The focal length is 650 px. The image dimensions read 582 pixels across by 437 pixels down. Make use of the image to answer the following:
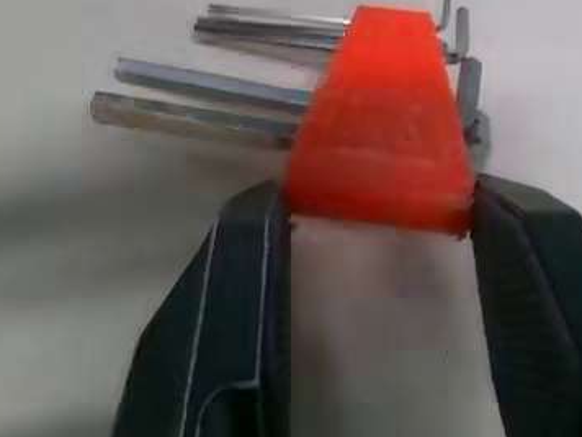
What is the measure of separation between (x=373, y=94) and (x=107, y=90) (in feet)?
0.16

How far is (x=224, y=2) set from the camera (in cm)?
13.4

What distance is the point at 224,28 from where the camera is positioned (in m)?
0.13

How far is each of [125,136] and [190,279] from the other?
0.160ft

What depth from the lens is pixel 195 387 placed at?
0.06 m

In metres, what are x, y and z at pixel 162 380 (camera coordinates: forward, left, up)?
(0.063, 0.012, -0.015)

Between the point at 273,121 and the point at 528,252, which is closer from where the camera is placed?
the point at 528,252

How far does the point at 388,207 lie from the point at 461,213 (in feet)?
0.03

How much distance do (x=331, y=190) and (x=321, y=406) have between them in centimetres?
3.0

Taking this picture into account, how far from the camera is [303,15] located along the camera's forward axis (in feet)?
0.45

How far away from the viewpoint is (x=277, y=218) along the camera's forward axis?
8.1 centimetres

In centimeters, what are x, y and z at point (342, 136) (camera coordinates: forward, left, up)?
(9.9, -0.8, 1.3)

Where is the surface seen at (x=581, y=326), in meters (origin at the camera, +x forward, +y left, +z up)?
(0.064, -0.028, -0.010)

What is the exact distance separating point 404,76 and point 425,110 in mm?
13

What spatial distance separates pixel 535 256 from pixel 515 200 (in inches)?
0.49

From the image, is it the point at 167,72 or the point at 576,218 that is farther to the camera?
the point at 167,72

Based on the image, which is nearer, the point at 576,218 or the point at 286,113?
the point at 576,218

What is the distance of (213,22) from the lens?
130mm

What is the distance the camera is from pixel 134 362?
6.5 centimetres

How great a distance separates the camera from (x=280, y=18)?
0.443 ft

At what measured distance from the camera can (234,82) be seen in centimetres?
12.0
